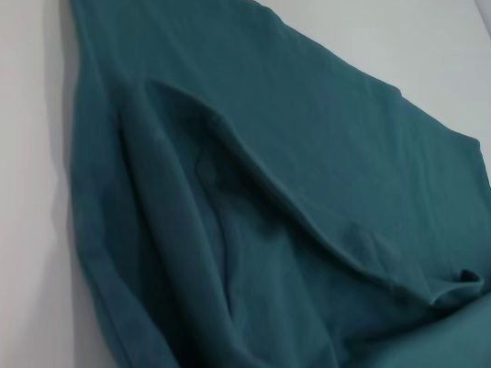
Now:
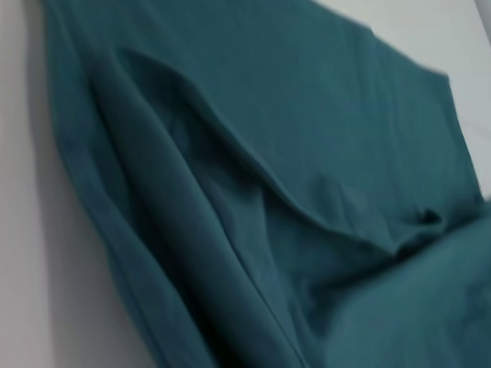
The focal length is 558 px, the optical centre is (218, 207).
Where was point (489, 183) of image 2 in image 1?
out of view
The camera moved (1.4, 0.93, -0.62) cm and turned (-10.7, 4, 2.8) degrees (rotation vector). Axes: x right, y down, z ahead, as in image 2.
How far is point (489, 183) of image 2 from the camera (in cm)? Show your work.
Match in image 1: out of view, so can't triangulate
Depth ~ 66.8 cm
